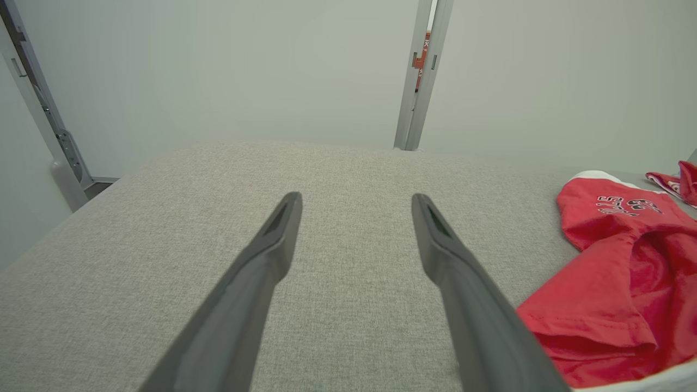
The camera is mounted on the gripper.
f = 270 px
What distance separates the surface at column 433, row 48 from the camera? 0.662 m.
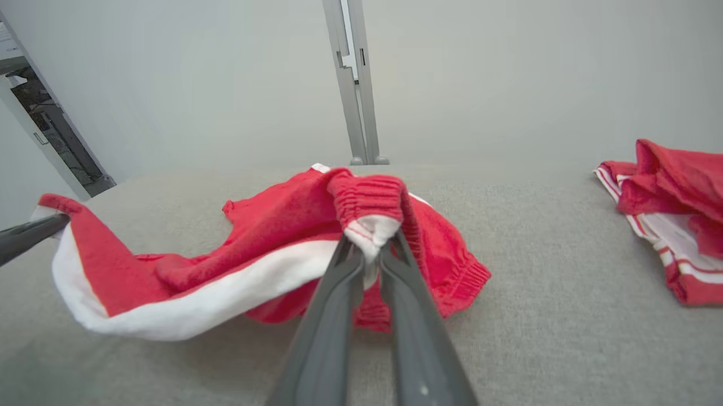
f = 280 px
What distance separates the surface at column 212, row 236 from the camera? 0.322 m.
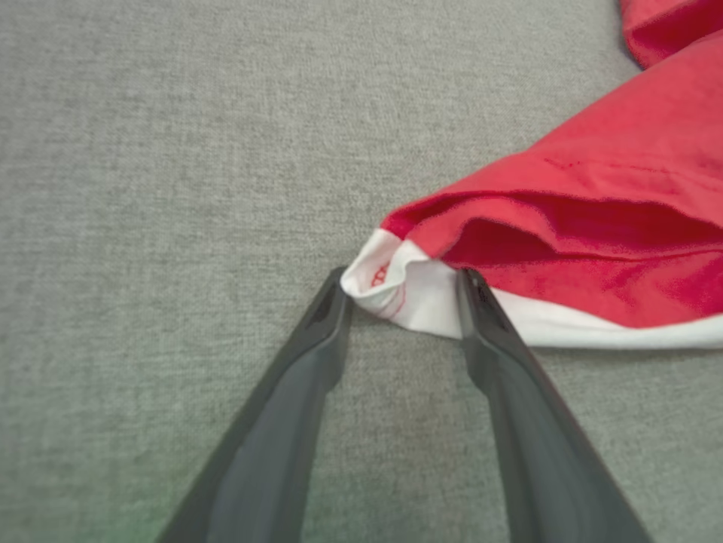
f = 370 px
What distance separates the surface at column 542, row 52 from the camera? 0.161 m.
